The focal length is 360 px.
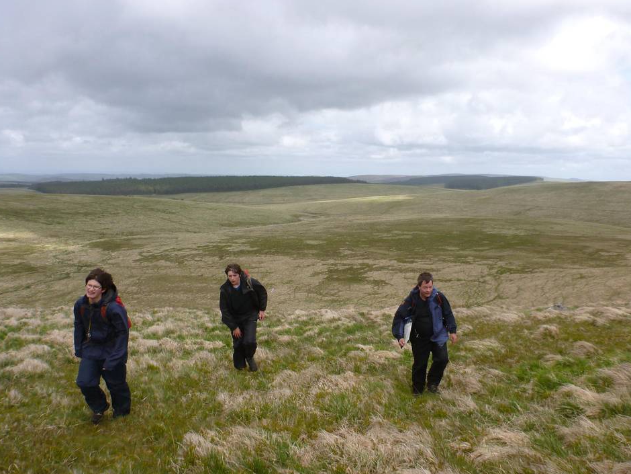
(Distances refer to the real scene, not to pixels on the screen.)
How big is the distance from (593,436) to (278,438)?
4615 mm

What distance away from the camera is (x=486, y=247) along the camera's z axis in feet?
154

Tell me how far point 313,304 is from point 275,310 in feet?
10.2

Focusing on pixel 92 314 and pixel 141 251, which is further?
pixel 141 251

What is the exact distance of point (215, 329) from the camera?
15.8m

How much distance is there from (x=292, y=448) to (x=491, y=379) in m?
5.40

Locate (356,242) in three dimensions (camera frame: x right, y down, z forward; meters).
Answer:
(6.19, 0.83, 53.58)

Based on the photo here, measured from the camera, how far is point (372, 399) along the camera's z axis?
24.2 ft

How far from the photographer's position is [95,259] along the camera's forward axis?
153 ft

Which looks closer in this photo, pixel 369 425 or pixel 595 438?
pixel 595 438

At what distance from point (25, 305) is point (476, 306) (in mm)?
33767

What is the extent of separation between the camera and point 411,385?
28.0ft

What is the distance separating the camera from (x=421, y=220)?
249ft

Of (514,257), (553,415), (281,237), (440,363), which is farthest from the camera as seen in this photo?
(281,237)

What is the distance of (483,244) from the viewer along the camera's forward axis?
48.7 metres

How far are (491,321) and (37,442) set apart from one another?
14698 mm

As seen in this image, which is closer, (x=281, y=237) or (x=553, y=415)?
(x=553, y=415)

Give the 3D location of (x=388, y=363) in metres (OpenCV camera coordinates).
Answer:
(2.05, 3.54, 10.15)

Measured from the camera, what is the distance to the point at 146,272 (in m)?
39.7

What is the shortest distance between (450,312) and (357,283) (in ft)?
83.5

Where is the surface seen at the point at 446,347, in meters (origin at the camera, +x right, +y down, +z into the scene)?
(2.90, 2.46, 7.98)

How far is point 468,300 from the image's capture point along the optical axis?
88.3ft

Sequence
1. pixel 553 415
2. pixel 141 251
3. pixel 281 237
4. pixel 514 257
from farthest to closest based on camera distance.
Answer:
pixel 281 237, pixel 141 251, pixel 514 257, pixel 553 415
